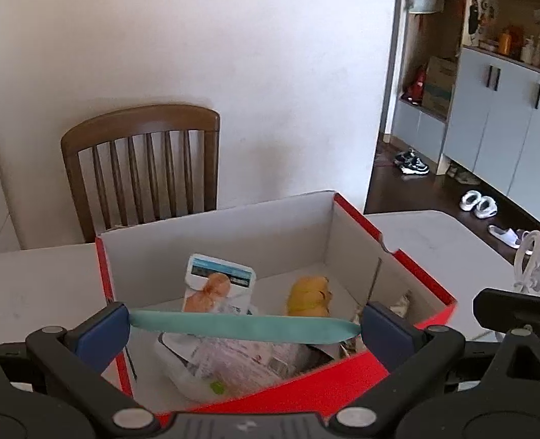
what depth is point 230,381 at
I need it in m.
Estimated at 0.286 m.

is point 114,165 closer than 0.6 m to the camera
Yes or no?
No

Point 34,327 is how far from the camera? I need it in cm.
Looks like 36.7 cm.

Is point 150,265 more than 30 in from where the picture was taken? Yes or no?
No

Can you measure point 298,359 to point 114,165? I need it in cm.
Estimated: 87.8 cm.

